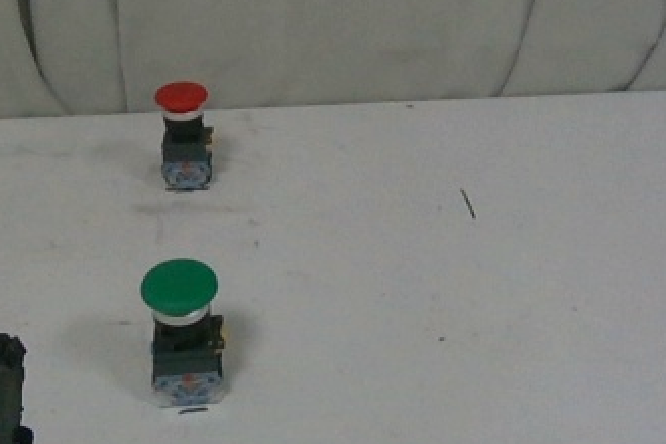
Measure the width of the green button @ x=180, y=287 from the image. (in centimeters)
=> The green button @ x=180, y=287: about 3.6cm.
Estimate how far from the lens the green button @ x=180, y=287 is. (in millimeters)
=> 391mm.
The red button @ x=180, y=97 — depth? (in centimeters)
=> It's roughly 57.7cm from the lens.
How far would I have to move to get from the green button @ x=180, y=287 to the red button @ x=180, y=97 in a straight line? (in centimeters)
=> That's roughly 21.4cm.
